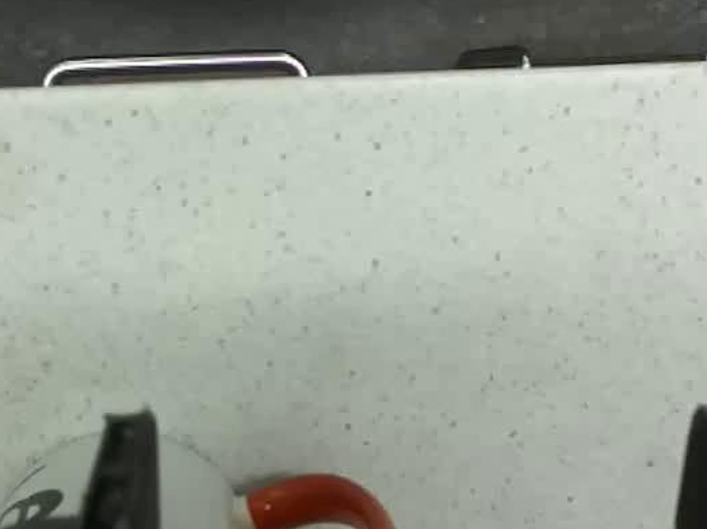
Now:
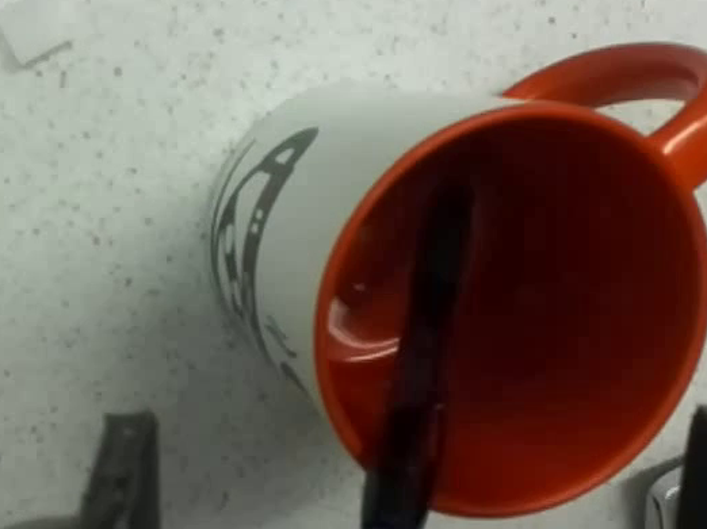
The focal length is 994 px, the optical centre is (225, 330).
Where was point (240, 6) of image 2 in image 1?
[70, 348]
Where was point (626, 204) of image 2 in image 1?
out of view
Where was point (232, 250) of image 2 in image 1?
out of view
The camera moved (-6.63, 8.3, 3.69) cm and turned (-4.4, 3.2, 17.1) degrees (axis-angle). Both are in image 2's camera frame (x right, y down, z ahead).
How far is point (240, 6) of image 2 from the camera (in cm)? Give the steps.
Match in image 1: (70, 348)
Lens distortion: small
Corrected for the turn = (70, 348) rotated by (4.4, -3.2, -17.1) degrees = (14, 326)
Shift in y = 326 − 6 = 320 px
Pixels from centre = 326 − 330 = -4 px
Depth = (focal length × move down − pixels from centre × move ahead) / shift = (994 × 8.3 − (-4) × 3.69) / 320 = (8250.2 − (-14.76)) / 320 = 8264.96 / 320 = 25.8 cm
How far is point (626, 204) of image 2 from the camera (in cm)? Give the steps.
Match in image 1: out of view, so can't triangulate
Depth by eye ≈ 20.5 cm
